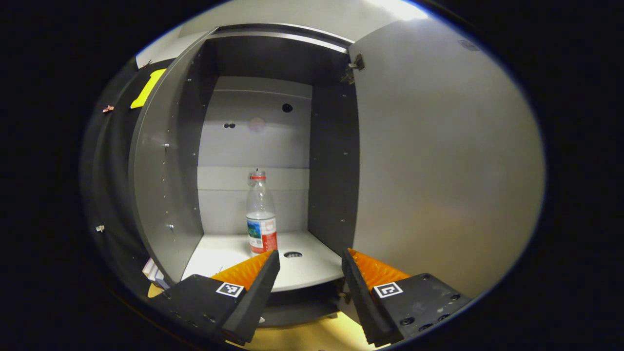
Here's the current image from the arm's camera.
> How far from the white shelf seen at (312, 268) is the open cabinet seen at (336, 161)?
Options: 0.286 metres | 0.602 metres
0.286 metres
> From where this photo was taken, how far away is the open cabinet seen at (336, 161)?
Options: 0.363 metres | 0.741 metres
0.363 metres
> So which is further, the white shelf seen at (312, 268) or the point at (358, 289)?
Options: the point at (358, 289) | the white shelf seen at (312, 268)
the white shelf seen at (312, 268)
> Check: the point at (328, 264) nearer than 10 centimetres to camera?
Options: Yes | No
No
